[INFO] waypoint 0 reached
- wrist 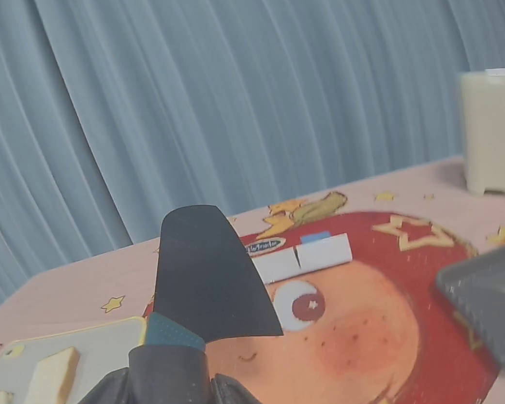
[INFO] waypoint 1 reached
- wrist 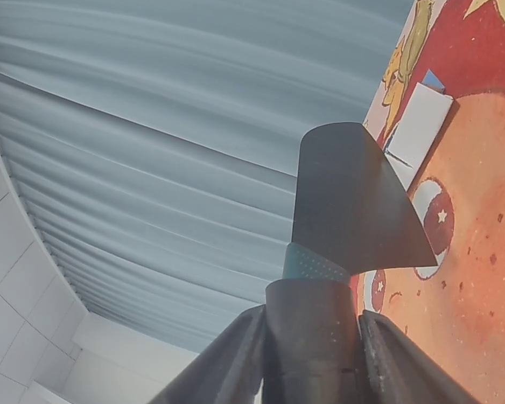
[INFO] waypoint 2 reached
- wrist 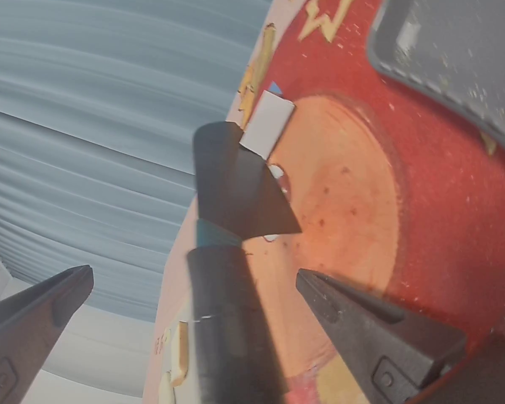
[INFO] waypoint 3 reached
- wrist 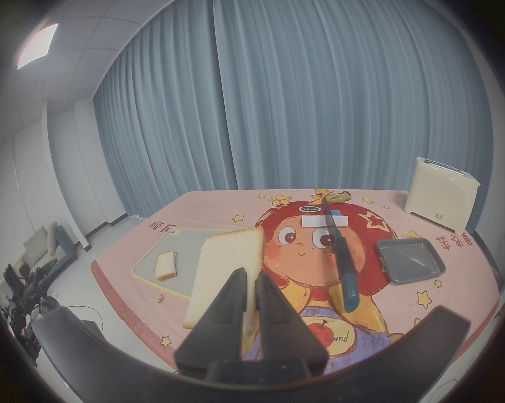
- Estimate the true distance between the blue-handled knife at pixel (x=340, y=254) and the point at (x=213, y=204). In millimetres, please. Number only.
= 457
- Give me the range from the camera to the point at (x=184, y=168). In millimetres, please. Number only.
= 1347
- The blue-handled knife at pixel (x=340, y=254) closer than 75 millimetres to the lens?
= no
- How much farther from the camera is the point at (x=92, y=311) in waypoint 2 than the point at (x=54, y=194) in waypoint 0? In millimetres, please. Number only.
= 1664
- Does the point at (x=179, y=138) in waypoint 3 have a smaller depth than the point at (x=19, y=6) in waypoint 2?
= no
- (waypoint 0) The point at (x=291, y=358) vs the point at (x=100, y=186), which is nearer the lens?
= point at (x=291, y=358)
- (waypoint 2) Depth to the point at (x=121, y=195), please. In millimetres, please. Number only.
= 1158
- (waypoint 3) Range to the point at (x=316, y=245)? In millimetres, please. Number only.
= 270
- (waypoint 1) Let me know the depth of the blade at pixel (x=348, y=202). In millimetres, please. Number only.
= 114
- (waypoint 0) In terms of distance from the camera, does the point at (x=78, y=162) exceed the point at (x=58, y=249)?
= no
